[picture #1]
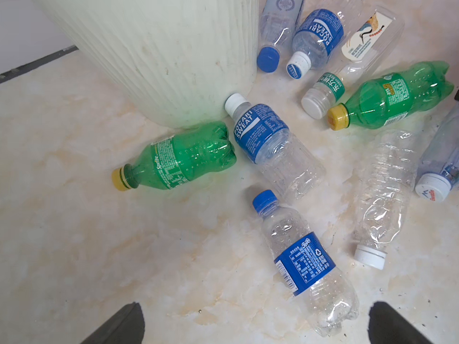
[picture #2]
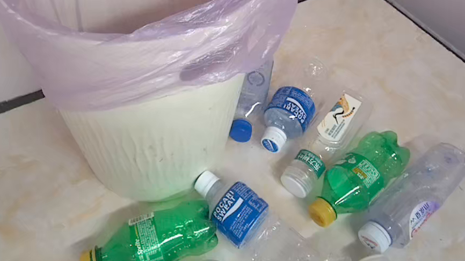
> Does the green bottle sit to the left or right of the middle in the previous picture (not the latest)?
right
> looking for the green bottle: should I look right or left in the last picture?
right
